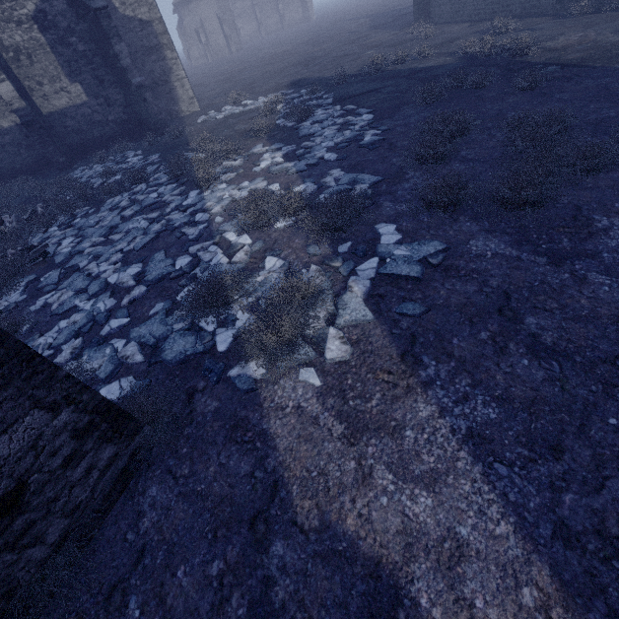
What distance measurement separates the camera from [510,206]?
14.9ft

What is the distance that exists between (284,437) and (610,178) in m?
6.07

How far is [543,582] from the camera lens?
2.07 metres

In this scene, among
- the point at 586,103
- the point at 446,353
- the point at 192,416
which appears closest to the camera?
the point at 446,353

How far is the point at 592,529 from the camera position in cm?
218

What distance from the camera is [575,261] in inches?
152

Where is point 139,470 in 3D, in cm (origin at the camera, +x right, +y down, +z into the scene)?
(-178, 169, 331)

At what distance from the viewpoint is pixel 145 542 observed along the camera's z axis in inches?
111

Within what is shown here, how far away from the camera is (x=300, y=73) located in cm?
1914

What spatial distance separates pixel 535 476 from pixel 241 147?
11.7 meters

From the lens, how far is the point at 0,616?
236 cm

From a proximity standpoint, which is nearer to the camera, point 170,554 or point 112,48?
point 170,554

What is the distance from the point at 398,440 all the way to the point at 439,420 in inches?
16.6

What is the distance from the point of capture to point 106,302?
5688 mm

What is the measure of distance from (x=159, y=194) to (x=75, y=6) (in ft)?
36.3

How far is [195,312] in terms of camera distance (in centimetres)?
461

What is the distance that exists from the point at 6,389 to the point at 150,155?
554 inches

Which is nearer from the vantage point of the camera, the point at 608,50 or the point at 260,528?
the point at 260,528

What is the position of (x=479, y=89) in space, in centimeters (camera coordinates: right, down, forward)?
(490, -637, 907)

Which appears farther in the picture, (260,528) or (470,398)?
(470,398)

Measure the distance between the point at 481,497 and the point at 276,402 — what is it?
2.03 metres

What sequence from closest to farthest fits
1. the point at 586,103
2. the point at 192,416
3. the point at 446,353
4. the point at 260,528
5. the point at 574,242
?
the point at 260,528
the point at 446,353
the point at 192,416
the point at 574,242
the point at 586,103

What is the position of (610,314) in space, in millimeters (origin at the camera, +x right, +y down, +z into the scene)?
(3102, 54, 3255)
